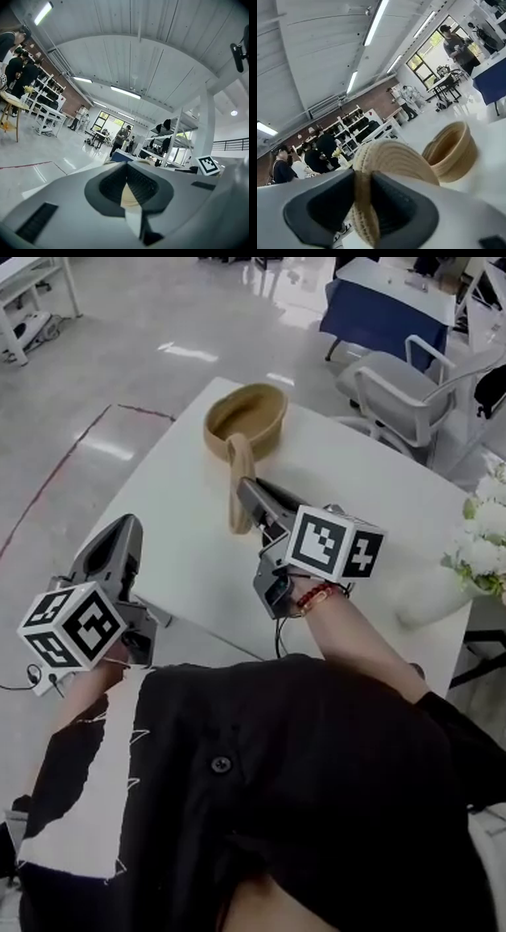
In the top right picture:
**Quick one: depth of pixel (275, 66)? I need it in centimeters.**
About 140.3 centimeters.

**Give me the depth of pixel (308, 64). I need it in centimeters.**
About 203.1 centimeters.

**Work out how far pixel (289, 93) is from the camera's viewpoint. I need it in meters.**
About 2.318 meters.

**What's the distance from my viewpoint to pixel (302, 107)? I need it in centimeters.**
About 341.9 centimeters.

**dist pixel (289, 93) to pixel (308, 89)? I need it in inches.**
About 24.4 inches.

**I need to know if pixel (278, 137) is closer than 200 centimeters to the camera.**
No.

